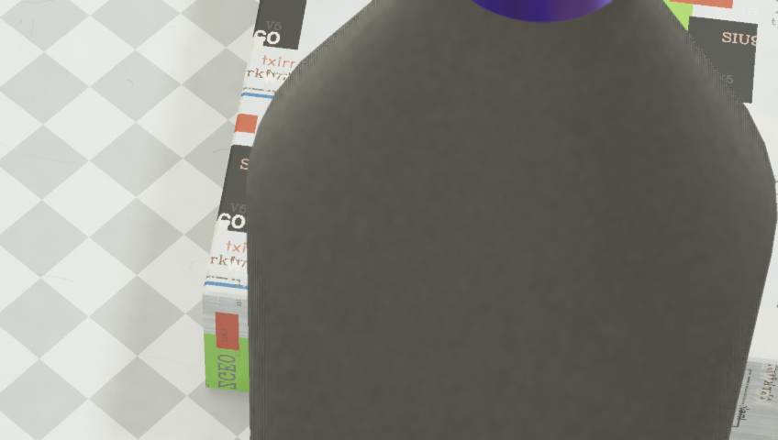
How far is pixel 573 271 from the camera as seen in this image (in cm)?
46.6

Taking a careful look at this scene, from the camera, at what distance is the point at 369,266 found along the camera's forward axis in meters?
0.47

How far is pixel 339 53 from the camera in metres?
0.48

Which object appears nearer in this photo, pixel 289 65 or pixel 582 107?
pixel 582 107

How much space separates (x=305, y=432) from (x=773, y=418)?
24.3 centimetres

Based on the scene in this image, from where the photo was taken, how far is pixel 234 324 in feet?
2.38

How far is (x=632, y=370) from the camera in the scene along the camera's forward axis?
477 millimetres

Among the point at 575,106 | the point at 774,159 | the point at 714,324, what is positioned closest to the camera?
the point at 575,106

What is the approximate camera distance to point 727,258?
1.586ft

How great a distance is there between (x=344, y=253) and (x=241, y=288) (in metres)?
0.24

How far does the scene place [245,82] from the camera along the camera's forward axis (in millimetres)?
753

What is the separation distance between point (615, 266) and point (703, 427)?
52mm

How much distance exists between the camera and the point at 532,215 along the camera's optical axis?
1.511 feet

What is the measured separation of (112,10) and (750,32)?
0.572 ft

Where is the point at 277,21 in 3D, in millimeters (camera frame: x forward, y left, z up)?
(764, 28, 50)

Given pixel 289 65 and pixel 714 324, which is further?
pixel 289 65

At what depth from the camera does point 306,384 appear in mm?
498

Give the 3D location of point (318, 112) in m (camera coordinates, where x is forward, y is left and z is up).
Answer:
(0.482, 0.011, 0.017)

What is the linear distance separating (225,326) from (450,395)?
0.26 metres

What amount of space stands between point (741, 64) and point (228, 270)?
14.2cm

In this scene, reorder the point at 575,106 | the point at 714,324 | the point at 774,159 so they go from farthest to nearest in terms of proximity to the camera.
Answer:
the point at 774,159
the point at 714,324
the point at 575,106

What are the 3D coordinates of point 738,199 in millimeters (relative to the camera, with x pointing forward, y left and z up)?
(485, -56, 3)
